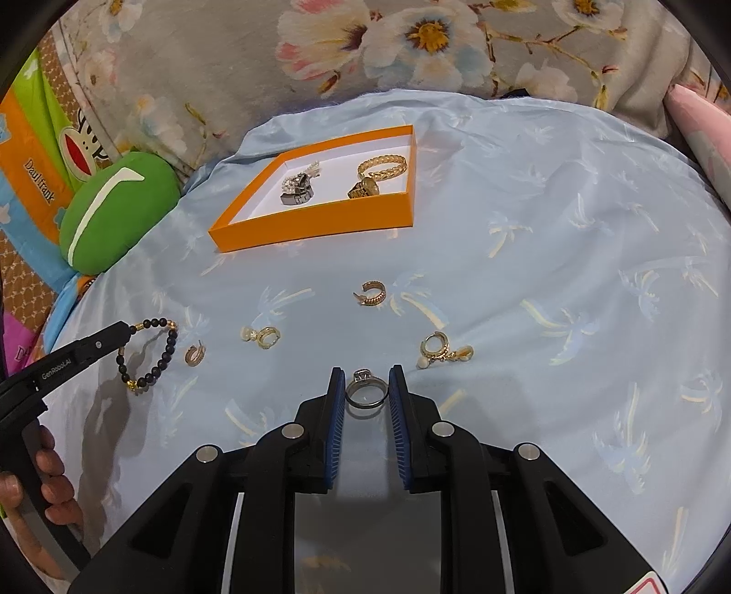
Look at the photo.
Q1. What is the depth value of the pearl-drop earring at (441, 352)? Tell me briefly.
A1. In camera coordinates, the pearl-drop earring at (441, 352) has a depth of 14.1 centimetres.

Q2. What is the depth value of the gold cuff at (373, 293)? Tell me briefly.
A2. In camera coordinates, the gold cuff at (373, 293) has a depth of 18.2 centimetres.

Q3. What is the depth value of the spot at (393, 144)? Tell me briefly.
A3. In camera coordinates, the spot at (393, 144) has a depth of 34.5 centimetres.

Q4. What is the depth value of the spot at (412, 234)? Tell me briefly.
A4. In camera coordinates, the spot at (412, 234) has a depth of 21.4 centimetres.

Q5. What is the depth value of the spot at (167, 351)? Tell me briefly.
A5. In camera coordinates, the spot at (167, 351) has a depth of 18.8 centimetres.

